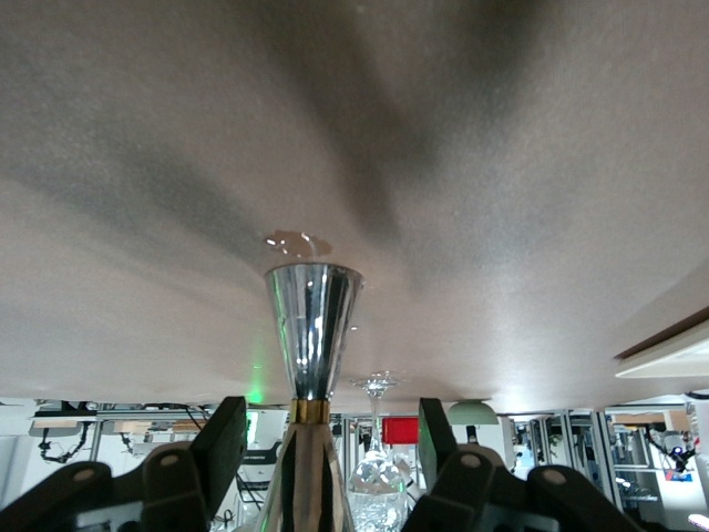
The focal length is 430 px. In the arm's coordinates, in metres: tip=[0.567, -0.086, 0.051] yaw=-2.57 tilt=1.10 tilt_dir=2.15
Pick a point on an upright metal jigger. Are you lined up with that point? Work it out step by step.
Upright metal jigger: at (312, 326)
Where the gripper would land, going straight down: (331, 418)
Gap right in the picture ≈ -0.006 m
Gap up in the picture ≈ 0.012 m
Picture right, in the arm's axes = (cos(yaw), sin(yaw)) = (cos(-2.57), sin(-2.57)) = (-0.841, -0.541)
Picture up, in the arm's axes = (-sin(yaw), cos(yaw)) = (0.541, -0.841)
Move = gap right × picture right + gap up × picture up = -0.006 × (-0.841, -0.541) + 0.012 × (0.541, -0.841) = (0.012, -0.007) m
Target = tip + move = (0.567, -0.086) + (0.012, -0.007) = (0.579, -0.093) m
Distance to move = √(0.012² + (-0.007)²) = 0.014 m
Lined up (within 0.02 m)? 0.014 < 0.02, so yes
